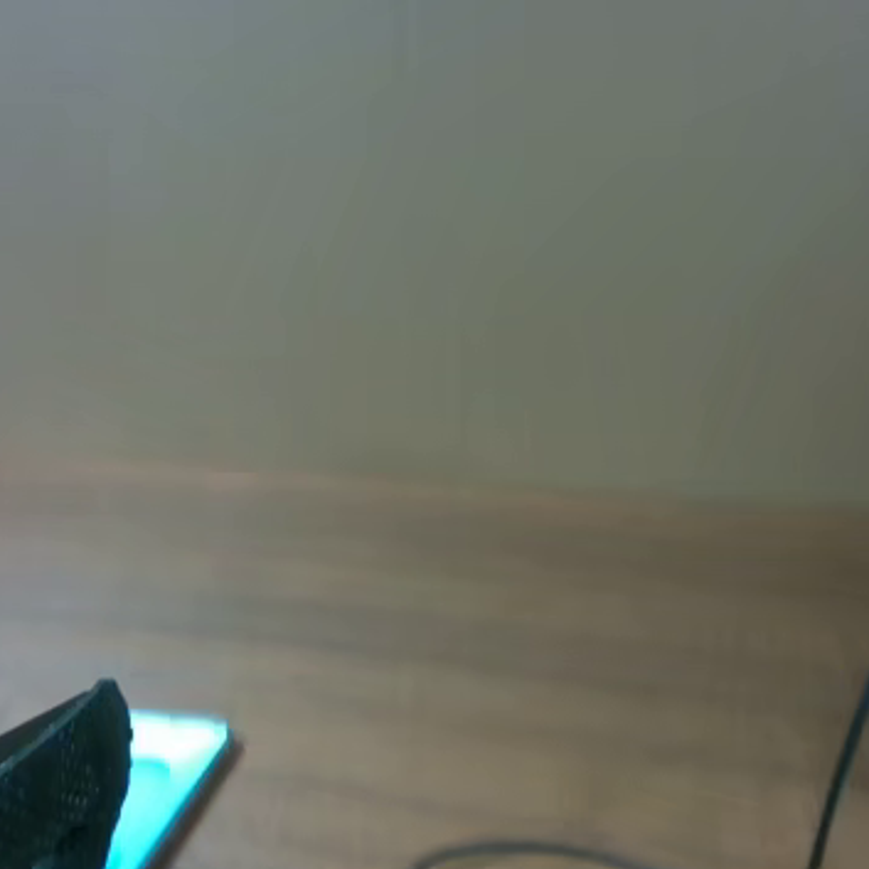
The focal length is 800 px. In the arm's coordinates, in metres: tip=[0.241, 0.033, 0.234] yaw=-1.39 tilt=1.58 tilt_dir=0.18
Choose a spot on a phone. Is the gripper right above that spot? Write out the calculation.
Phone: pixel (171, 776)
Where the gripper would land: below the picture
Offset right in the picture ≈ -0.177 m
Offset up in the picture ≈ 0.220 m
Picture right, in the arm's axes = (cos(yaw), sin(yaw)) = (cos(-1.39), sin(-1.39)) = (0.180, -0.984)
Picture up, in the arm's axes = (-sin(yaw), cos(yaw)) = (0.984, 0.180)
Move = offset right · picture right + offset up · picture up = -0.177 · (0.180, -0.984) + 0.220 · (0.984, 0.180) = (0.185, 0.214) m
Goal = tip + move = (0.241, 0.033) + (0.185, 0.214) = (0.426, 0.247) m
Length of the move = √(0.185² + 0.214²) = 0.283 m
Lined up (within 0.02 m)? 0.283 ≥ 0.02, so no
